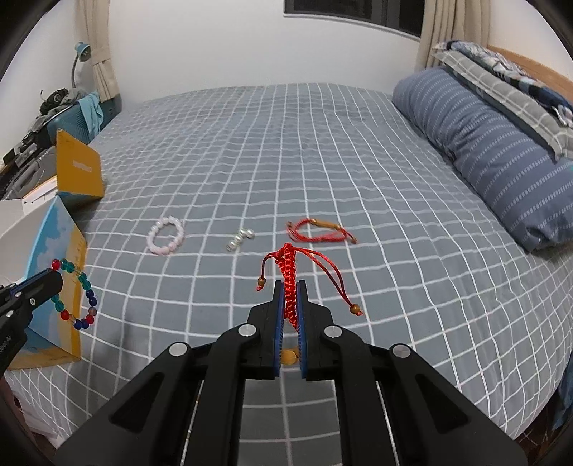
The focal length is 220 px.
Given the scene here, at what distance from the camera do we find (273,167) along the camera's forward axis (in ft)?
1.503

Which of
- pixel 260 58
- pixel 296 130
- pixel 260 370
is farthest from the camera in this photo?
pixel 260 58

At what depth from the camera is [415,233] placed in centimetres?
31.0

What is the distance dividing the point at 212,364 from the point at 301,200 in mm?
329

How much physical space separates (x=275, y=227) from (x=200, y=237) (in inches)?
4.38

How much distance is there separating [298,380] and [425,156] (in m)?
0.664

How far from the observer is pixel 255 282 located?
0.827 feet

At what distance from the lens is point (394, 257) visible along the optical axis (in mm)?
279

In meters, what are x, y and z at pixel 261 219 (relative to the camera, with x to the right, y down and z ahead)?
(-0.047, -0.021, 0.332)

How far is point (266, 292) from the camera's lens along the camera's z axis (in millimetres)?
243

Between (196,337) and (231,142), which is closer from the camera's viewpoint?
(196,337)

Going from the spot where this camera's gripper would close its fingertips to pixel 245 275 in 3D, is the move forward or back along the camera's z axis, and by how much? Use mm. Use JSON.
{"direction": "forward", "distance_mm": 128}

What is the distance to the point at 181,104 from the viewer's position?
779 mm

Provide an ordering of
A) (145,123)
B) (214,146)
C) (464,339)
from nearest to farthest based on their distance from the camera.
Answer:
(464,339), (214,146), (145,123)

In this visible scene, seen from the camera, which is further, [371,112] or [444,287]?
[371,112]

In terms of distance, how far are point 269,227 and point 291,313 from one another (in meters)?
0.216

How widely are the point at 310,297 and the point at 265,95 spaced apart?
88.4cm

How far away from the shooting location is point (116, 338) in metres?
0.183

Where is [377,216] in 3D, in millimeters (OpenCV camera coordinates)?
(140, -28, 341)

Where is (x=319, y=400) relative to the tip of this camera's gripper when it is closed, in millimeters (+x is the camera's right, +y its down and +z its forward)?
(25, 119, 33)

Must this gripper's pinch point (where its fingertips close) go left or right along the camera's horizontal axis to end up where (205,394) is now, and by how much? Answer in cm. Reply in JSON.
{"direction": "left", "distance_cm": 2.5}

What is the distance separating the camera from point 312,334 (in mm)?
79

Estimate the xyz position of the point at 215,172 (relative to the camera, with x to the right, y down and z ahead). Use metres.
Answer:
(-0.164, -0.131, 0.439)

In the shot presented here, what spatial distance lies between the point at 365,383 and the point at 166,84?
52.37 inches

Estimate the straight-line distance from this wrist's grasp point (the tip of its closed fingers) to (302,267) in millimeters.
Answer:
140

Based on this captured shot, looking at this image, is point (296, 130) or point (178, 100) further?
point (178, 100)

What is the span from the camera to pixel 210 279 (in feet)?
0.822
